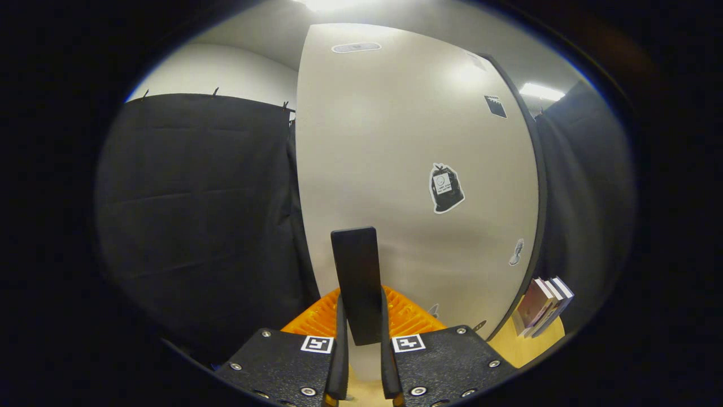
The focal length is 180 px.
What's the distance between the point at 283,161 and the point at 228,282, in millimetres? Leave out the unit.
877
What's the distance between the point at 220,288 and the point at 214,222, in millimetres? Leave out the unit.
366
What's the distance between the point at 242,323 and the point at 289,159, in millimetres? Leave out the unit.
1157
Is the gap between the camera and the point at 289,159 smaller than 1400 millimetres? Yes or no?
Yes.
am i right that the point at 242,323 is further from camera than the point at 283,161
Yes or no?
No.
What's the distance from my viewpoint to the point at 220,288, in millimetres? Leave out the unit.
604
